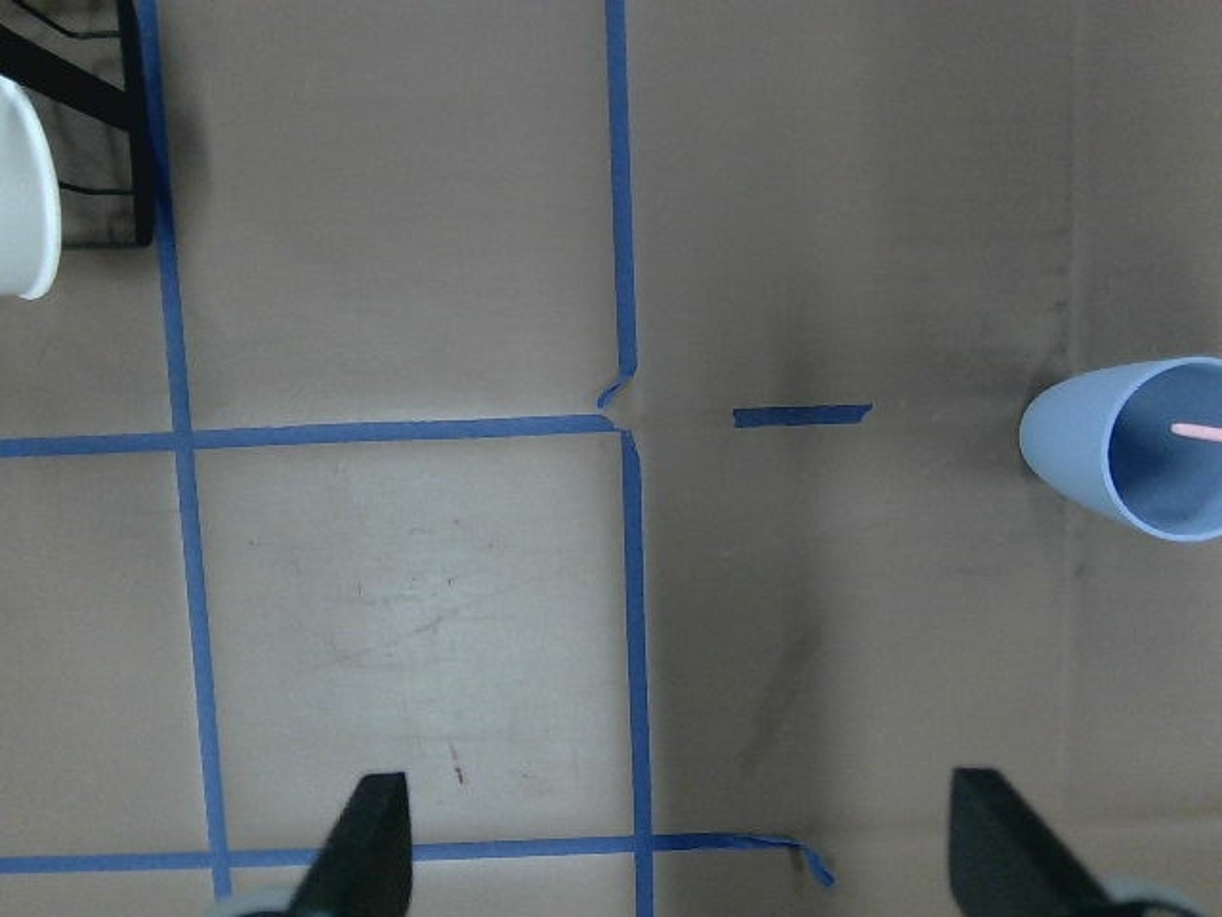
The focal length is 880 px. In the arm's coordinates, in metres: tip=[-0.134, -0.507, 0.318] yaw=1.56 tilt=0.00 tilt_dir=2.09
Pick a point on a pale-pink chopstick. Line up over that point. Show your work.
Pale-pink chopstick: pixel (1194, 430)
Spot straight below the gripper: (637, 506)
Error right in the image ≈ 0.265 m
Error up in the image ≈ 0.044 m
Image right, in the arm's axes = (cos(yaw), sin(yaw)) = (cos(1.56), sin(1.56)) = (0.011, 1.000)
Image up, in the arm's axes = (-sin(yaw), cos(yaw)) = (-1.000, 0.011)
Move = error right × image right + error up × image up = 0.265 × (0.011, 1.000) + 0.044 × (-1.000, 0.011) = (-0.041, 0.265) m
Goal = tip + move = (-0.134, -0.507) + (-0.041, 0.265) = (-0.175, -0.242) m
Length of the move = √((-0.041)² + 0.265²) = 0.268 m
Already lined up (within 0.02 m)? 0.268 ≥ 0.02, so no
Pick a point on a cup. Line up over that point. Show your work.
Cup: pixel (1096, 438)
Spot straight below the gripper: (637, 506)
Error right in the image ≈ 0.198 m
Error up in the image ≈ 0.043 m
Image right, in the arm's axes = (cos(yaw), sin(yaw)) = (cos(1.56), sin(1.56)) = (0.011, 1.000)
Image up, in the arm's axes = (-sin(yaw), cos(yaw)) = (-1.000, 0.011)
Move = error right × image right + error up × image up = 0.198 × (0.011, 1.000) + 0.043 × (-1.000, 0.011) = (-0.041, 0.198) m
Goal = tip + move = (-0.134, -0.507) + (-0.041, 0.198) = (-0.175, -0.309) m
Length of the move = √((-0.041)² + 0.198²) = 0.202 m
Already lined up (within 0.02 m)? 0.202 ≥ 0.02, so no
